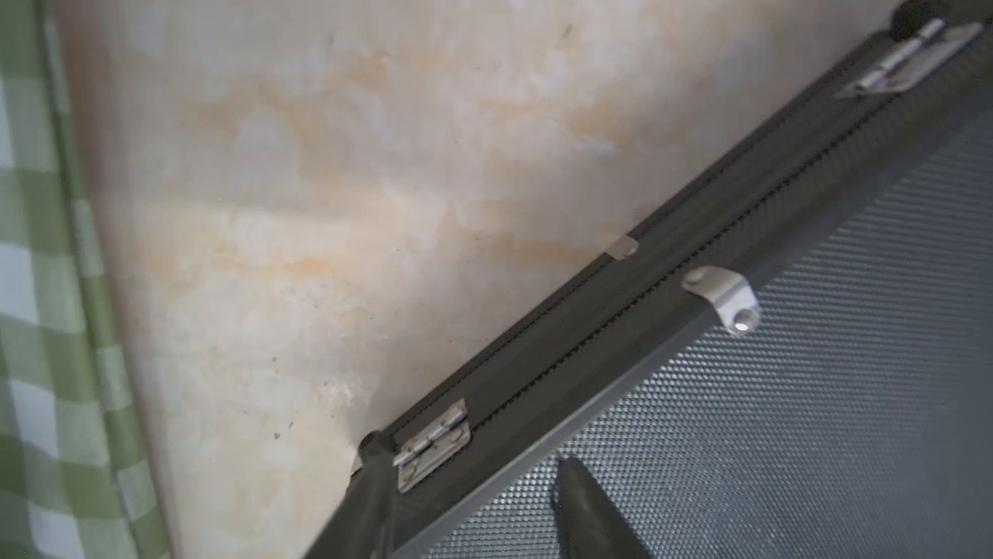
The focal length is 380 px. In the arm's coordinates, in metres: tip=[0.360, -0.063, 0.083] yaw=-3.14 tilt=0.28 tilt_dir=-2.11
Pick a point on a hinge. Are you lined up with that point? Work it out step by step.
Hinge: at (442, 439)
Spot straight below the gripper: (434, 330)
Error right in the picture ≈ -0.001 m
Error up in the picture ≈ -0.023 m
Picture right, in the arm's axes = (cos(yaw), sin(yaw)) = (cos(-3.14), sin(-3.14)) = (-1.000, -0.002)
Picture up, in the arm's axes = (-sin(yaw), cos(yaw)) = (0.002, -1.000)
Move = error right × picture right + error up × picture up = -0.001 × (-1.000, -0.002) + (-0.023) × (0.002, -1.000) = (0.001, 0.023) m
Goal = tip + move = (0.360, -0.063) + (0.001, 0.023) = (0.361, -0.040) m
Distance to move = √(0.001² + 0.023²) = 0.023 m
Lined up (within 0.02 m)? 0.023 ≥ 0.02, so no
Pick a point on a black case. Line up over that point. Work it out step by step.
Black case: at (577, 362)
Spot straight below the gripper: (434, 330)
Error right in the picture ≈ 0.042 m
Error up in the picture ≈ 0.008 m (measured in the arm's xy plane; from this camera angle, the point appears below the landing spot)
Picture right, in the arm's axes = (cos(yaw), sin(yaw)) = (cos(-3.14), sin(-3.14)) = (-1.000, -0.002)
Picture up, in the arm's axes = (-sin(yaw), cos(yaw)) = (0.002, -1.000)
Move = error right × picture right + error up × picture up = 0.042 × (-1.000, -0.002) + 0.008 × (0.002, -1.000) = (-0.042, -0.008) m
Goal = tip + move = (0.360, -0.063) + (-0.042, -0.008) = (0.318, -0.071) m
Distance to move = √((-0.042)² + (-0.008)²) = 0.043 m
Lined up before the move (within 0.02 m)? 0.043 ≥ 0.02, so no
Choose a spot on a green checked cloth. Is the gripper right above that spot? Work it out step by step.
Green checked cloth: at (24, 425)
Spot straight below the gripper: (434, 330)
Error right in the picture ≈ -0.141 m
Error up in the picture ≈ -0.014 m
Picture right, in the arm's axes = (cos(yaw), sin(yaw)) = (cos(-3.14), sin(-3.14)) = (-1.000, -0.002)
Picture up, in the arm's axes = (-sin(yaw), cos(yaw)) = (0.002, -1.000)
Move = error right × picture right + error up × picture up = -0.141 × (-1.000, -0.002) + (-0.014) × (0.002, -1.000) = (0.141, 0.014) m
Goal = tip + move = (0.360, -0.063) + (0.141, 0.014) = (0.501, -0.049) m
Distance to move = √(0.141² + 0.014²) = 0.142 m
Lined up (within 0.02 m)? 0.142 ≥ 0.02, so no
